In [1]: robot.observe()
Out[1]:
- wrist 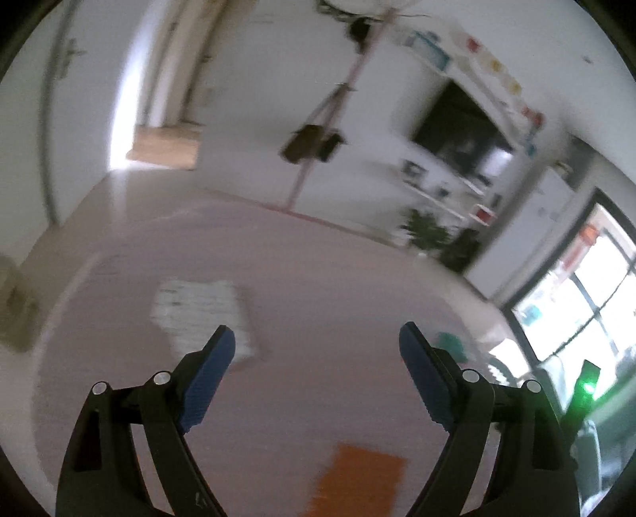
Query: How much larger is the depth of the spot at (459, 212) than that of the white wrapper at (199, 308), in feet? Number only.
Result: 6.2
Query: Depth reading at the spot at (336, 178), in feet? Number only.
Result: 5.7
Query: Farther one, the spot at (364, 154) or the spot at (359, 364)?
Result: spot at (364, 154)
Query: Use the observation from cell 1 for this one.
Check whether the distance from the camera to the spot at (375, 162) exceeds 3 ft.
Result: yep
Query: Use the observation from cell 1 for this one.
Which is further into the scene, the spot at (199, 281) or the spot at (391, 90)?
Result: spot at (391, 90)
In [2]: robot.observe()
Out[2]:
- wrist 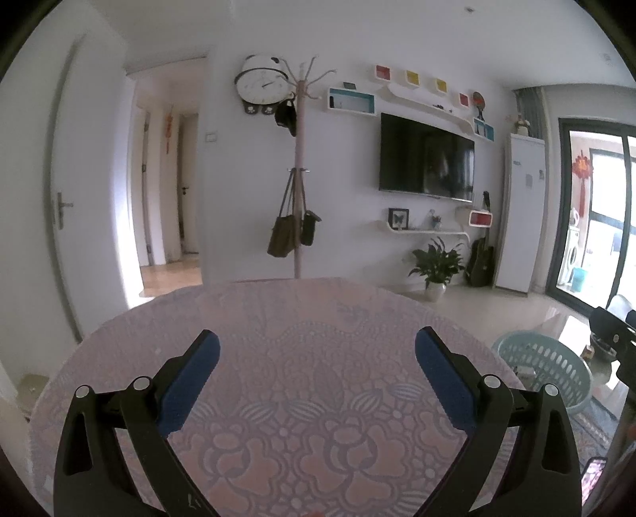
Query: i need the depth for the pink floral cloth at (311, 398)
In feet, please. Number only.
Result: 0.7
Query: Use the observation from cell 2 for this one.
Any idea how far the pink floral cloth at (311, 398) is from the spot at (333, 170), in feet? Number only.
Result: 5.6
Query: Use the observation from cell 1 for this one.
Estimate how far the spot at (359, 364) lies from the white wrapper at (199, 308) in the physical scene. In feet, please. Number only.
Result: 0.6
